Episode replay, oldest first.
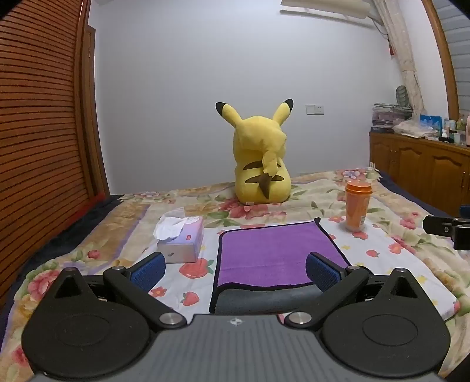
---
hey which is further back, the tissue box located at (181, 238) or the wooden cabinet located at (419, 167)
the wooden cabinet
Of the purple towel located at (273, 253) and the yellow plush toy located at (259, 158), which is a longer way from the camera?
the yellow plush toy
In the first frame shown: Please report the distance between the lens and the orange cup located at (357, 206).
54.2 cm
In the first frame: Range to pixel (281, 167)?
90.8 cm
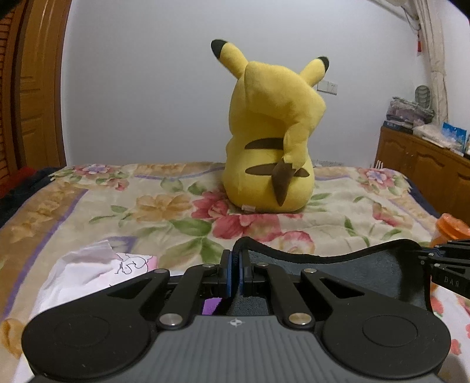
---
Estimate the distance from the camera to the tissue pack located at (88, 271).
18.6 cm
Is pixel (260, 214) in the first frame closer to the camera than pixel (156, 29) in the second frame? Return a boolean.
true
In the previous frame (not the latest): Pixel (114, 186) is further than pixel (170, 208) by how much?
97.3 cm
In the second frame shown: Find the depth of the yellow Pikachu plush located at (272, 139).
47.3 cm
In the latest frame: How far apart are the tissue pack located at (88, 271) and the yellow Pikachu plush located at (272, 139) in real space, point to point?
43.1 cm
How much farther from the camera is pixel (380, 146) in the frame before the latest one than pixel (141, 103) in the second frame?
40.2 cm
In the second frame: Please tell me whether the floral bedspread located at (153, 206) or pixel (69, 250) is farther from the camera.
the floral bedspread located at (153, 206)
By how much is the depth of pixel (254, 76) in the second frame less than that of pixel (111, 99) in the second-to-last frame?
120.3 cm
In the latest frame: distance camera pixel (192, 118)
136.2 cm
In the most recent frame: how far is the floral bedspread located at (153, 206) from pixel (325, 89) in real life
146.4 cm
